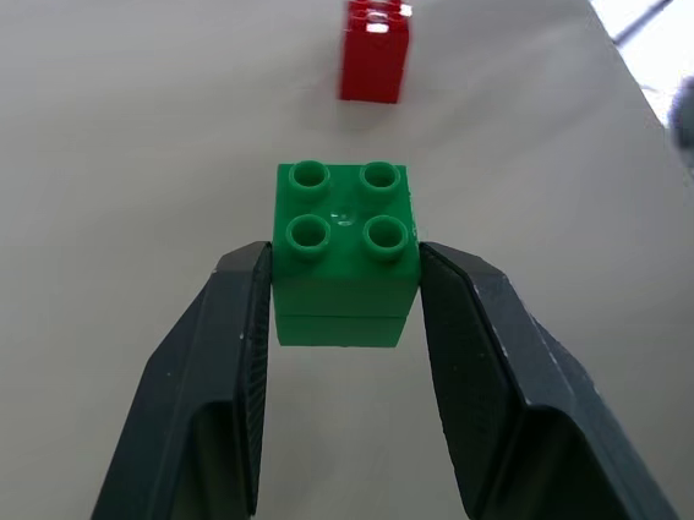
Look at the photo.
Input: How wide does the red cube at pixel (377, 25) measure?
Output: 2.9 centimetres.
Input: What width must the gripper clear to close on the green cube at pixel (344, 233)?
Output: 2.9 centimetres.
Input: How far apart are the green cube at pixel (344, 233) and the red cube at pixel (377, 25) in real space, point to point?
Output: 15.0 centimetres.
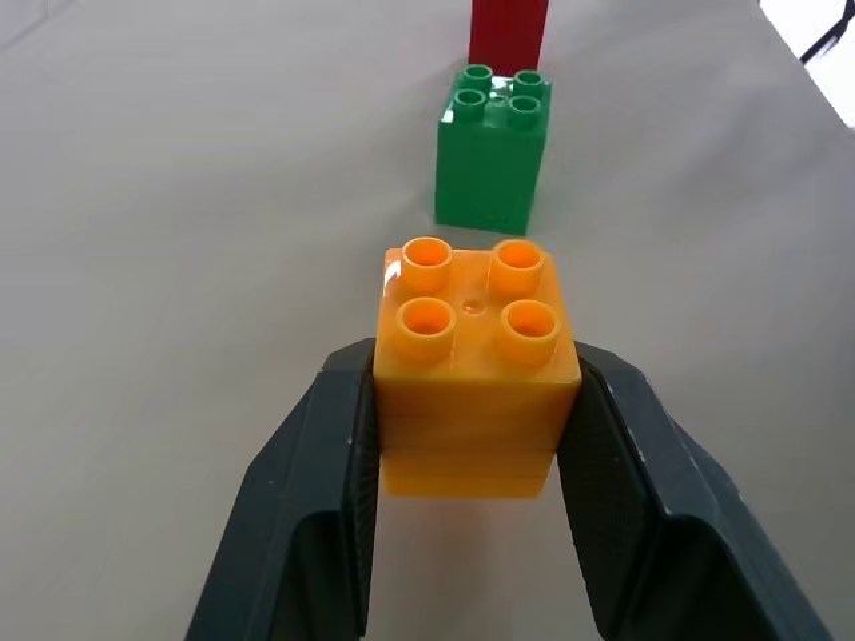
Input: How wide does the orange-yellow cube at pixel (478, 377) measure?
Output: 3.1 centimetres.
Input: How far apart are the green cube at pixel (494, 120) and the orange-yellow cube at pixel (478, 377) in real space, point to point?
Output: 10.7 centimetres.
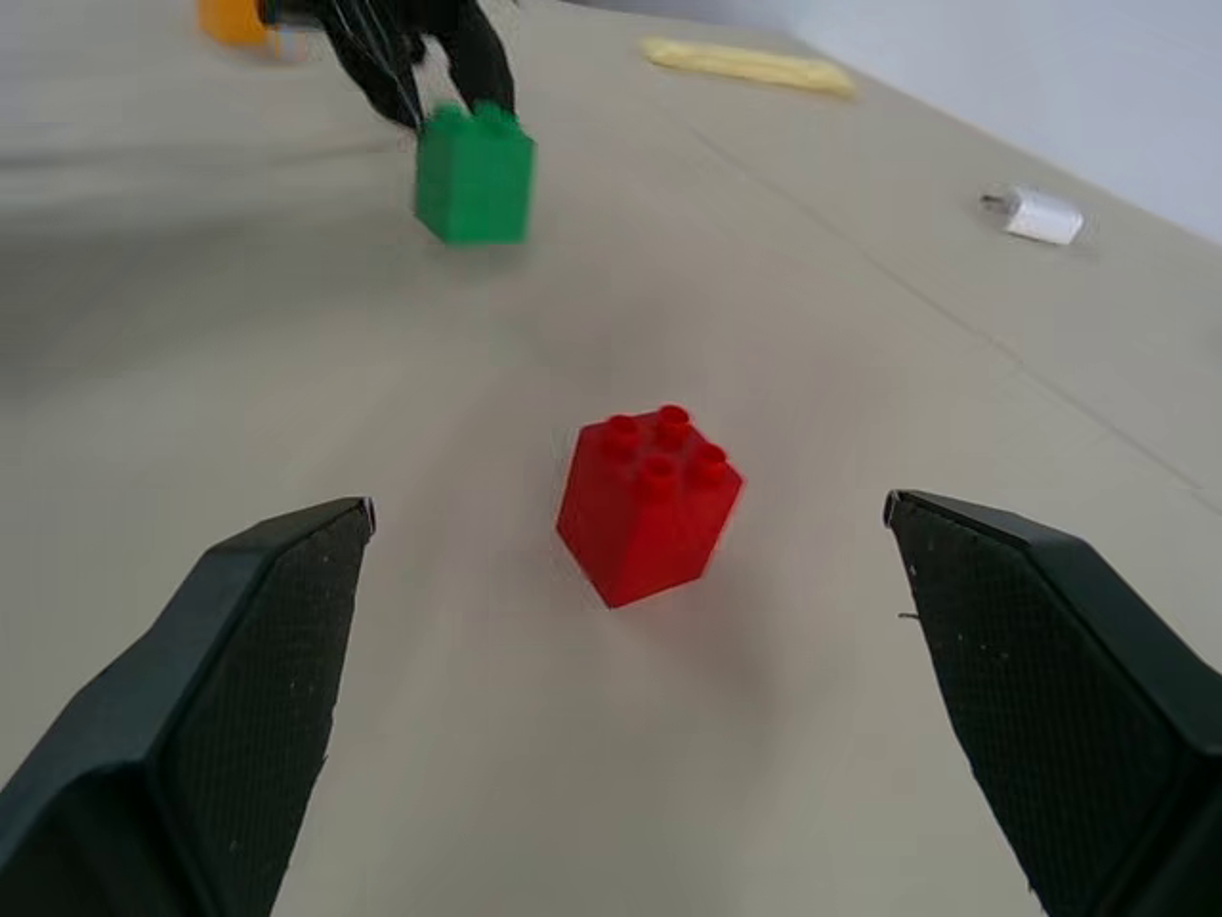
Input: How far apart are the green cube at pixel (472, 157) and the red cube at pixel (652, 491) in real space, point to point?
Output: 18.4 centimetres.
